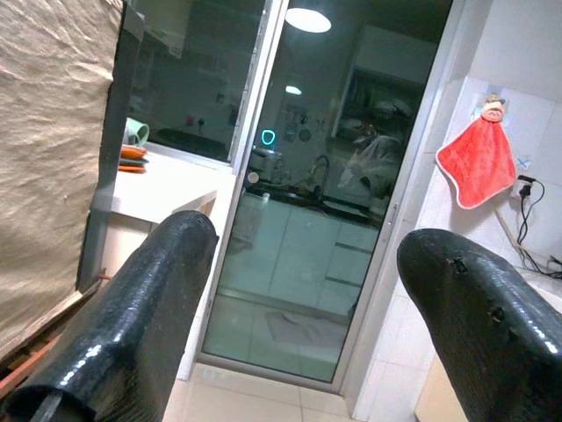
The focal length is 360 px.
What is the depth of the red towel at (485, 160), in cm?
106.0
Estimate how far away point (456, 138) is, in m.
1.091
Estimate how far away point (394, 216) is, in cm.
124.4
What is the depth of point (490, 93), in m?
1.070
